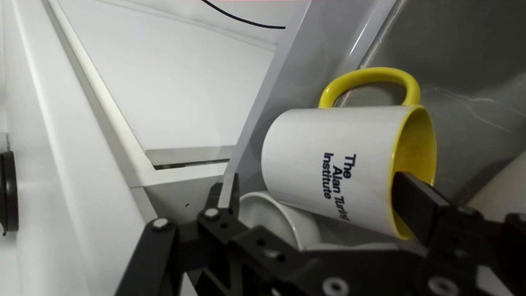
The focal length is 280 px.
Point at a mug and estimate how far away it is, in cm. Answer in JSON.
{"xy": [337, 150], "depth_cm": 16.8}
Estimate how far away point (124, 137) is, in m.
0.26
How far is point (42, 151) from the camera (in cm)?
22.8
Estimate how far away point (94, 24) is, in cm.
45.5
